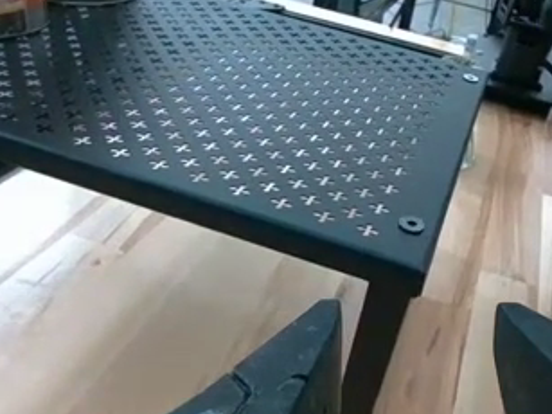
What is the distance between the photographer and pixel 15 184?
0.462m

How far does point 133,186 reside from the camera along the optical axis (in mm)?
216

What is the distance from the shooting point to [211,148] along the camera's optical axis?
0.785 ft

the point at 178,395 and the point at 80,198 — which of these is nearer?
the point at 178,395

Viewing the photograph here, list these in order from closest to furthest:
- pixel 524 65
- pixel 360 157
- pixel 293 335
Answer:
pixel 293 335 < pixel 360 157 < pixel 524 65

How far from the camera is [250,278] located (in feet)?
1.275

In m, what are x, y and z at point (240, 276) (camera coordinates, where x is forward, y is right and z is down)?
(0.390, -0.022, 0.046)

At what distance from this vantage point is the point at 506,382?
0.092 m

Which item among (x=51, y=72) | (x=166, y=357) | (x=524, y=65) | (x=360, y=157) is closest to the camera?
(x=360, y=157)

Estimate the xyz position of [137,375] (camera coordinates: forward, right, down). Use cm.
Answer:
(31.4, -7.1, 8.8)

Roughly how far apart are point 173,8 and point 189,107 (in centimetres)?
14.7

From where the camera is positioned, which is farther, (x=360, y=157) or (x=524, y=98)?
(x=524, y=98)

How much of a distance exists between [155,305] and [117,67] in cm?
14.1

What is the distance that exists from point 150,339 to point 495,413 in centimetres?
19.6

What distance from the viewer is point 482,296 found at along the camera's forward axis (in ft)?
1.273

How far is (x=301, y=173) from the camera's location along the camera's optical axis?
22.6 centimetres

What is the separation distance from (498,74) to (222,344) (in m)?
0.532

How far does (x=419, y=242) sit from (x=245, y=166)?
0.073 metres

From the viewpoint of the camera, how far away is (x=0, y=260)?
0.386m

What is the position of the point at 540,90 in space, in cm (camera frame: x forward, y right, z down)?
(69.8, 33.1, -14.7)

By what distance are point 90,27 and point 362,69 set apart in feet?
0.492

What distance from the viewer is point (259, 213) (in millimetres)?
202
